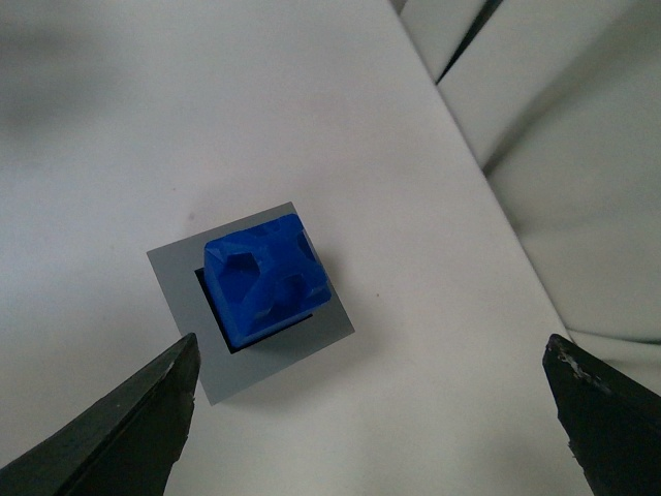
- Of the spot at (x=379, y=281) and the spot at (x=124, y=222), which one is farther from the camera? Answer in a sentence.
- The farther one is the spot at (x=379, y=281).
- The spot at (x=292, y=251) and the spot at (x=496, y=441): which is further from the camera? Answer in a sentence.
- The spot at (x=496, y=441) is the more distant one.
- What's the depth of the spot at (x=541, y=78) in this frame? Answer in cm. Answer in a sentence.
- I'd say 32.1 centimetres.
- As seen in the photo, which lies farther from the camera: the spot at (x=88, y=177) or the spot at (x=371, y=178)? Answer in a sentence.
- It would be the spot at (x=371, y=178).
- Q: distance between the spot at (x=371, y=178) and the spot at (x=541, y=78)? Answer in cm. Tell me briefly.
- Estimated: 16.1 centimetres.
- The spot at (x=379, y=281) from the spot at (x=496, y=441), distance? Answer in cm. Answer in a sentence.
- I'd say 16.4 centimetres.
